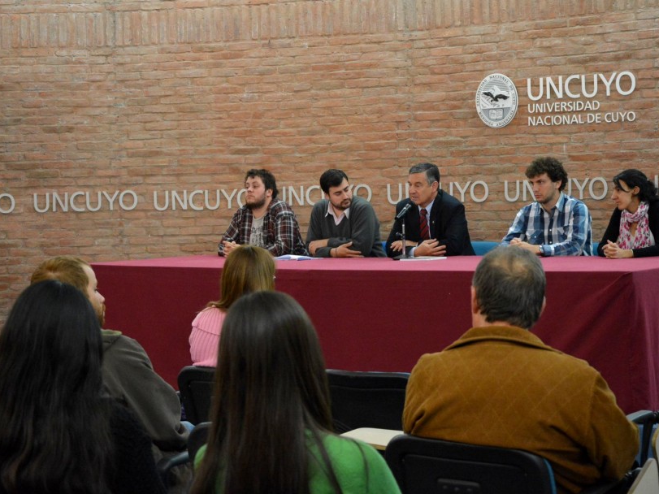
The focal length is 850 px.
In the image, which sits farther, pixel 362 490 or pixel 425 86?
pixel 425 86

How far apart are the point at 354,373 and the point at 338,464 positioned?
129 cm

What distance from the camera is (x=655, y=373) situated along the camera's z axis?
3470 millimetres

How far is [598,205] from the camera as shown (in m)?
6.56

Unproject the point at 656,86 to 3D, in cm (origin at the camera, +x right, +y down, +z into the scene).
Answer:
(248, -122, 641)

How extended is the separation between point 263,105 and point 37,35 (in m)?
2.20

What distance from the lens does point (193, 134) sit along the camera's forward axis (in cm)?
754

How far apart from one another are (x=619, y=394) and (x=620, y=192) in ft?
5.89

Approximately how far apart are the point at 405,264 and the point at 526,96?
116 inches

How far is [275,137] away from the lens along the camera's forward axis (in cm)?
738

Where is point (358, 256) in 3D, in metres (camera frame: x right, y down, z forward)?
(0.19, 0.06, 5.51)

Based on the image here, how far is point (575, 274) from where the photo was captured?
355 centimetres

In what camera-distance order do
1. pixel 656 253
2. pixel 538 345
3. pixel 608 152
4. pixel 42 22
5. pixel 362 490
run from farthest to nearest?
pixel 42 22 > pixel 608 152 > pixel 656 253 > pixel 538 345 > pixel 362 490

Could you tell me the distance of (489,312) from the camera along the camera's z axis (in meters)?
2.08

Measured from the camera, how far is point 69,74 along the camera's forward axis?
25.2 feet

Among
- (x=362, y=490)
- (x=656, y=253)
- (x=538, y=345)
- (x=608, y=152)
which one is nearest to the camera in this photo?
(x=362, y=490)

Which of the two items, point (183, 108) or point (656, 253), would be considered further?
point (183, 108)

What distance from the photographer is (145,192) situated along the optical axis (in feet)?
25.1

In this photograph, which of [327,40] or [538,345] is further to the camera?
[327,40]

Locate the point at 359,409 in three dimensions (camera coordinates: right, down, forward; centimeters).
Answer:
(9, 50, 260)

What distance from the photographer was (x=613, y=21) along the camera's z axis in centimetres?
650

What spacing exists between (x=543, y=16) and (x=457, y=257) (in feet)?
8.55

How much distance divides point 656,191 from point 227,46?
4067 mm
